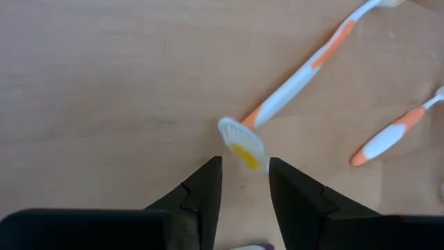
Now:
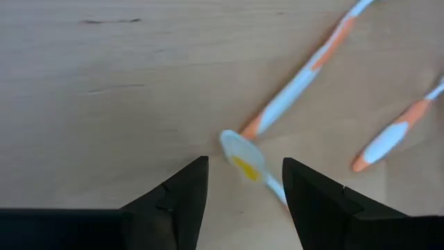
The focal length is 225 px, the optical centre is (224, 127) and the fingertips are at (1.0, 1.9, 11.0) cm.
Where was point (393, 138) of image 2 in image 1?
[392, 138]
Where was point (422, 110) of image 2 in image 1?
[420, 116]
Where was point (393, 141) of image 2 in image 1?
[392, 140]
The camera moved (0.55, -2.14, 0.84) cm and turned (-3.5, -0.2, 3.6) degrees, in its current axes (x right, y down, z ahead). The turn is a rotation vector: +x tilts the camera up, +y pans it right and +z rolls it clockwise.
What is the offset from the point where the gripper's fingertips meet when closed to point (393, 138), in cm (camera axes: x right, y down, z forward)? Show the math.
Same point in image 1: (392, 138)
Lens distortion: small
Without the rotation = (392, 138) rotated by (3.5, 0.2, -3.6) degrees = (393, 114)
Shift in y = 114 - 138 = -24 px
Pixels from centre = 114 - 127 = -13 px
Depth = (focal length × move down - pixels from centre × move ahead) / shift = (225 × (-2.14) - (-13) × 0.84) / (-24) = (-481.5 - (-10.92)) / (-24) = -470.58 / (-24) = 19.6 cm
Right of the camera ≈ 14.9 cm
Down from the camera ≈ 1.0 cm
Offset = (right, down, depth) - fingertips = (14.9, 1.0, 19.6) - (1.0, 1.9, 11.0) = (13.9, -0.9, 8.6) cm
Would closing now pinch that exact spot? no
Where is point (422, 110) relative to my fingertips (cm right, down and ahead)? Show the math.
Same point in image 1: (420, 116)
Lens distortion: small
Without the rotation = (420, 116) rotated by (3.5, 0.2, -3.6) degrees = (421, 90)
Shift in y = 90 - 110 = -20 px
Pixels from centre = 90 - 127 = -37 px
Depth = (focal length × move down - pixels from centre × move ahead) / shift = (225 × (-2.14) - (-37) × 0.84) / (-20) = (-481.5 - (-31.08)) / (-20) = -450.42 / (-20) = 22.5 cm
Right of the camera ≈ 20.1 cm
Down from the camera ≈ -1.7 cm
Offset = (right, down, depth) - fingertips = (20.1, -1.7, 22.5) - (1.0, 1.9, 11.0) = (19.1, -3.6, 11.5) cm
Would closing now pinch that exact spot? no
